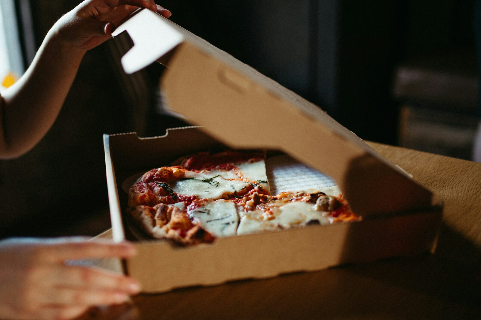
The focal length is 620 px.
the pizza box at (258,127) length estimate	37.1 cm
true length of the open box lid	33.5 cm
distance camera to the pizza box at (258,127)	57.7 cm
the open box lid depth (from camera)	57.2 cm
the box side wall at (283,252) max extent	30.4 cm
